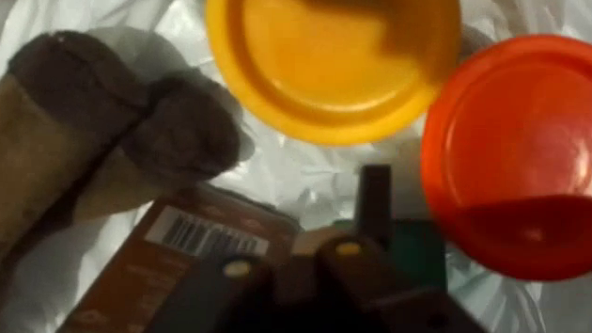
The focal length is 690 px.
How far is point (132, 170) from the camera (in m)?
0.18
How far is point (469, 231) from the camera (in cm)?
14.4
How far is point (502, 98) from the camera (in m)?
0.14
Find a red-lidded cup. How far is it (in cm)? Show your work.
Position in the image: (541, 143)
Edge pixels: (543, 35), (543, 281)
Size in pixels = 281 - 35 = 246 px
Physical size ≈ 5.1 cm
Depth = focal length * physical size / size in pixels = 690 * 5.1 / 246 = 14.3 cm
